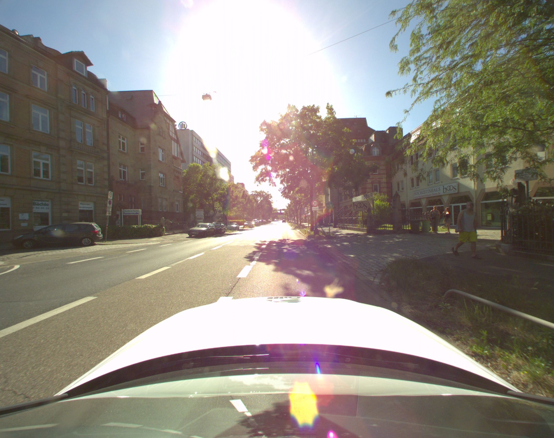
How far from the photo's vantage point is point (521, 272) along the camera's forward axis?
4668 mm

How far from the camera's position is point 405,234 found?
13222mm

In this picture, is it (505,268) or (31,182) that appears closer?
(505,268)

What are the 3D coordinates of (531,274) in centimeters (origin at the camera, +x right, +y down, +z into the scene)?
(549, 122, 453)

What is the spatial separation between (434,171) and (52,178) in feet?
126

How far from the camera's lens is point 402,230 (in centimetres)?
1417

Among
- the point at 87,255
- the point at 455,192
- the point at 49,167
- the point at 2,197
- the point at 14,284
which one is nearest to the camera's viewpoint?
the point at 14,284

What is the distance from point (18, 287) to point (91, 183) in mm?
21275

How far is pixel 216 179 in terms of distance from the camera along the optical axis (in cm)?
4666

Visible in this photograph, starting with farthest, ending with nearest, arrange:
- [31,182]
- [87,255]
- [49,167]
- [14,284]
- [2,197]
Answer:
[49,167]
[31,182]
[2,197]
[87,255]
[14,284]

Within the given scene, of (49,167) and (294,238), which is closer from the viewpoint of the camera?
(294,238)

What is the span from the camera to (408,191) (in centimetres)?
2930

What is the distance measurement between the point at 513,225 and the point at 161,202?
1317 inches

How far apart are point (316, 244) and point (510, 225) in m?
7.90

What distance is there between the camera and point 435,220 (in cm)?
1311

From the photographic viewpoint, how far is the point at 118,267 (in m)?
7.61

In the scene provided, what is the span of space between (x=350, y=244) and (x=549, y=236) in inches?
254

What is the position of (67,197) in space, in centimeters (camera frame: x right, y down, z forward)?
(-1945, -185, 1885)

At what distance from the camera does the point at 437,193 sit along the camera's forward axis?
2364 centimetres

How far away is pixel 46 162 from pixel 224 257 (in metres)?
21.0

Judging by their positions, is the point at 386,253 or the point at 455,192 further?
the point at 455,192

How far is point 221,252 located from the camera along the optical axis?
33.6 ft

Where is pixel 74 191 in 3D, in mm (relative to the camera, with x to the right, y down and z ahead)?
(-19398, -2478, 19497)
